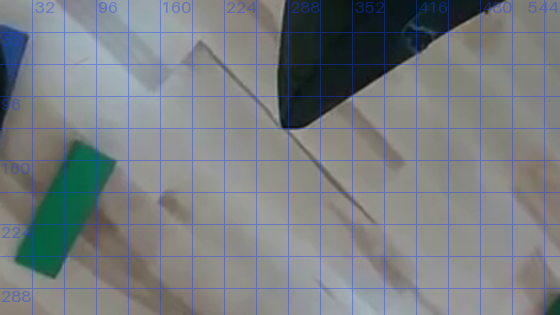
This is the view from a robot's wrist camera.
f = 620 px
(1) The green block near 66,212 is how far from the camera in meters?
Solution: 0.334 meters
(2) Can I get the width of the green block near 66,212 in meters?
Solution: 0.026 meters
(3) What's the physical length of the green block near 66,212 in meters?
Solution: 0.073 meters
